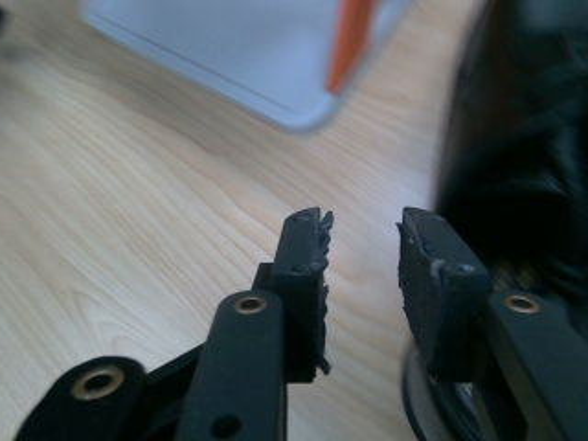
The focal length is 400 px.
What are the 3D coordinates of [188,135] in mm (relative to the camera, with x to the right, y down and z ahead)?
(-72, -59, 283)

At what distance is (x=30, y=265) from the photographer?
29.2 cm

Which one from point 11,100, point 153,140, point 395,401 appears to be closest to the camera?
point 395,401

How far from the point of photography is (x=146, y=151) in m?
0.290

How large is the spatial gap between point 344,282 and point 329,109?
0.106 meters

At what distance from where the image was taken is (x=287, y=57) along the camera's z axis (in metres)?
0.265

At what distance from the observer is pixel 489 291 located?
0.238ft

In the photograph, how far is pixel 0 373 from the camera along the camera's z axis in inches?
10.77

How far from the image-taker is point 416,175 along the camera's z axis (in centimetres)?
22.3

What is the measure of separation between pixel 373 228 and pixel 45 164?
25.3 cm

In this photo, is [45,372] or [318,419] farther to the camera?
[45,372]

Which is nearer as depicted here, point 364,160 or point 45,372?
point 364,160

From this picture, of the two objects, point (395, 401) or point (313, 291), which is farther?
point (395, 401)

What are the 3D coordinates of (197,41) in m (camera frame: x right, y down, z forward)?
(-0.069, -0.129, 0.294)

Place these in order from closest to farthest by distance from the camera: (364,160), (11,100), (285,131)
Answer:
(364,160) < (285,131) < (11,100)

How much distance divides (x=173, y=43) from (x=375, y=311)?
24.0 cm

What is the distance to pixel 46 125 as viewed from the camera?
327 mm

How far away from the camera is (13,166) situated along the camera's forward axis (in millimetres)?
325

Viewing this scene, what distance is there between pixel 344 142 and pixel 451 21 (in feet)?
0.340

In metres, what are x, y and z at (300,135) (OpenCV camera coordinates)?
(0.005, -0.054, 0.255)

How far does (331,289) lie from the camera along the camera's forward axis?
0.723 feet

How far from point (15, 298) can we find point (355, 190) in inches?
9.48

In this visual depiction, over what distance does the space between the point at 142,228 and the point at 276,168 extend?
0.098 metres
